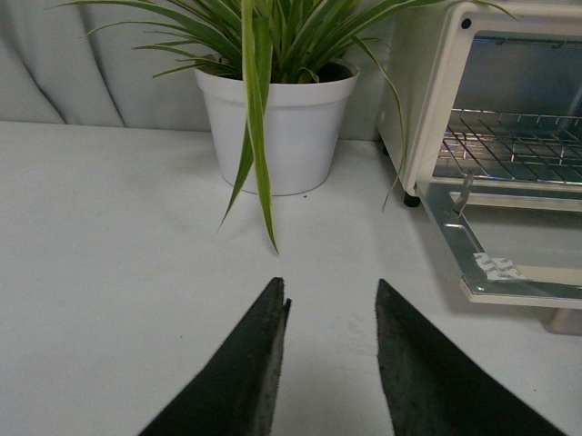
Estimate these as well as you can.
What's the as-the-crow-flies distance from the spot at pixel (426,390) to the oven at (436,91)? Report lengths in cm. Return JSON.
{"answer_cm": 30.7}
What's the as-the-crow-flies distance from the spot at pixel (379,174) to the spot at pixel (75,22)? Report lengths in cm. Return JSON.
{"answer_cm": 44.4}
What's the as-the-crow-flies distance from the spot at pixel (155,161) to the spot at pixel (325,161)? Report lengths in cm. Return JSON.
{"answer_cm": 23.4}
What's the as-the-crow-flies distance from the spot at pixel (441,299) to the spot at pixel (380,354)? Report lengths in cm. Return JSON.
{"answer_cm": 23.1}
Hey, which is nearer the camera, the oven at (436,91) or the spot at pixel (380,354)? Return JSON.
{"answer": "spot at pixel (380,354)"}
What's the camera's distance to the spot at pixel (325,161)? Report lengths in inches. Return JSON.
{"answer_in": 16.6}
